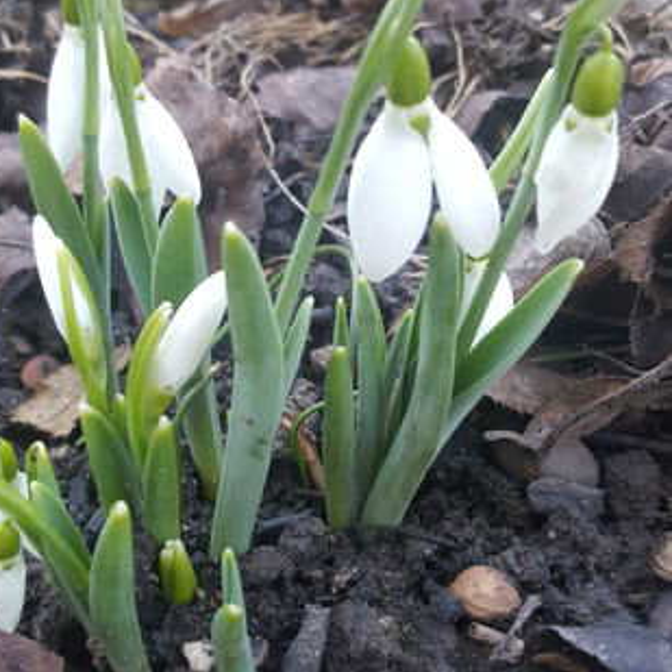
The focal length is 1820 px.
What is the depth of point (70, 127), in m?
0.341
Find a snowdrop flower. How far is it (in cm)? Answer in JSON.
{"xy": [579, 153], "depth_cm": 29.3}
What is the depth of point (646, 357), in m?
0.397
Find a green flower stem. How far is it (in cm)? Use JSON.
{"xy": [372, 70], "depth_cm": 28.8}
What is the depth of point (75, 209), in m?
0.346
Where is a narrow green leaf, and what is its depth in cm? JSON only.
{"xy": [246, 394], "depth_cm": 32.2}
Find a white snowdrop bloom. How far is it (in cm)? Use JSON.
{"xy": [409, 188], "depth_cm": 29.9}
